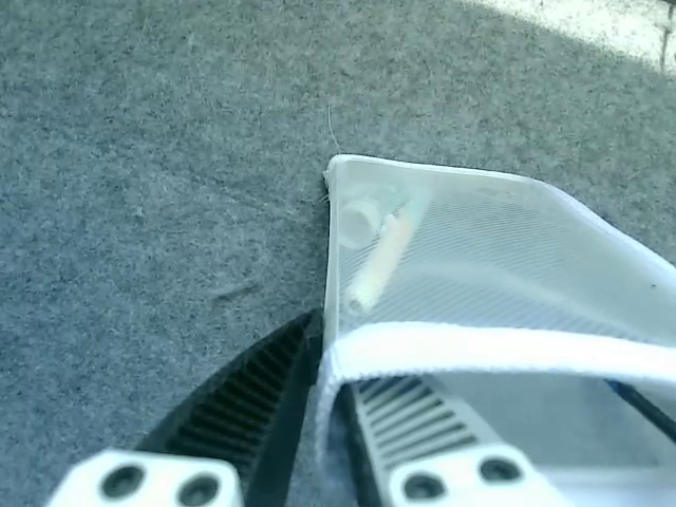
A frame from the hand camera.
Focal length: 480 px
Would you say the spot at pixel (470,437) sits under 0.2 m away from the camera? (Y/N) Y.
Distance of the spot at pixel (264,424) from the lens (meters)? Around 0.095 m.
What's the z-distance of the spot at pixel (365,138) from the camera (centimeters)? It's roughly 29.1 cm from the lens.
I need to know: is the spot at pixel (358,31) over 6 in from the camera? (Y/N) Y.
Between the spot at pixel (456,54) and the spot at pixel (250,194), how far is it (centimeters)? About 15.4 cm, straight-line.
